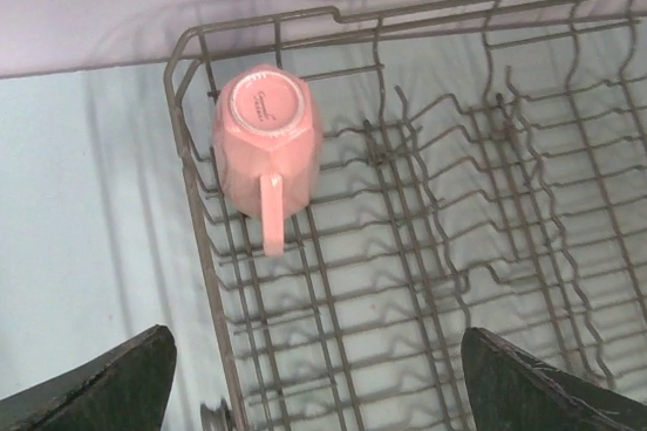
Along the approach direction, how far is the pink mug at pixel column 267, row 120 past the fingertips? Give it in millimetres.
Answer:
202 mm
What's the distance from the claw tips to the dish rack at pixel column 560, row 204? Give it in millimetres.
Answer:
390 mm
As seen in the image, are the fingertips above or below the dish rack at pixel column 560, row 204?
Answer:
below
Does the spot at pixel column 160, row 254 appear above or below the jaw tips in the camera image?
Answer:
above
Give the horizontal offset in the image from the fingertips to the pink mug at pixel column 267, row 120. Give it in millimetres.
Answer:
left 31 mm
